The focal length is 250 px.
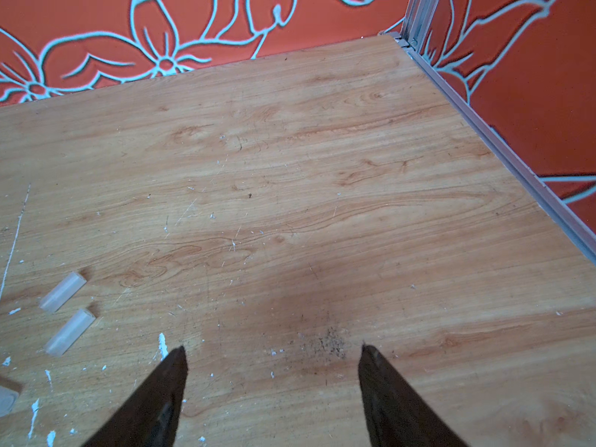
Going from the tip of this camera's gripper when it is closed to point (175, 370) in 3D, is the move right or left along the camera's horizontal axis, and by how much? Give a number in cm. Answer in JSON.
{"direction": "left", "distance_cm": 3.0}

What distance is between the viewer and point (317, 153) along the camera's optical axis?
0.313 metres

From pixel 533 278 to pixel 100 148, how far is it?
505 mm

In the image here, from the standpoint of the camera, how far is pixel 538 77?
32.9cm

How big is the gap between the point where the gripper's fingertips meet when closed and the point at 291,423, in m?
0.122

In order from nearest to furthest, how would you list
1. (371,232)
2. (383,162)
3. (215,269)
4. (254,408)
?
(254,408)
(215,269)
(371,232)
(383,162)

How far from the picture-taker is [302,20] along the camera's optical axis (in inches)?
17.02

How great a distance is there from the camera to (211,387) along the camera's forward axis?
19.1 cm

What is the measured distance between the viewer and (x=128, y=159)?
30.9cm

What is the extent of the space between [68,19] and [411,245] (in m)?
0.562

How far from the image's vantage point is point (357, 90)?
37.5 cm

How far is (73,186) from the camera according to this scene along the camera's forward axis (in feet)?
0.941

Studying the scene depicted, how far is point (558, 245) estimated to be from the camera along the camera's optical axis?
0.254 m

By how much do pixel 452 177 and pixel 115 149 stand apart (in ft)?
1.393

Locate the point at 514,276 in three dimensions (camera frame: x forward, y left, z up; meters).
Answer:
(0.239, -0.186, -0.042)

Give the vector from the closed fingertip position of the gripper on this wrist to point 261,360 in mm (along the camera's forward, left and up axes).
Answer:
(106, 19, -54)

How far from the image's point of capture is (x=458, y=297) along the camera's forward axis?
0.228m

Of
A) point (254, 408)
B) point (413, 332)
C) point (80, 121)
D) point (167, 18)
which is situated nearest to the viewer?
point (254, 408)

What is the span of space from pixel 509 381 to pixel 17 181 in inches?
21.69

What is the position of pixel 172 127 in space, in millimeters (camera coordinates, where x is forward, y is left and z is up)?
(340, 182, 130)

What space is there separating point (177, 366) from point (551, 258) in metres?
0.311

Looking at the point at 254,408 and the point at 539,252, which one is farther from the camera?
the point at 539,252

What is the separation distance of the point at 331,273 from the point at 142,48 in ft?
1.539

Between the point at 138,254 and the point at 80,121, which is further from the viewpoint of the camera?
the point at 80,121

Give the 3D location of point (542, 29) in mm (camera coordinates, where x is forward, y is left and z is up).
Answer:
(316, -282, 212)

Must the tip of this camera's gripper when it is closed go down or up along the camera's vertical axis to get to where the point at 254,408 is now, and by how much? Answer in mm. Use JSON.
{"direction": "down", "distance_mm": 79}

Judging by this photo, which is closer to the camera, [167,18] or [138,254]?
[138,254]
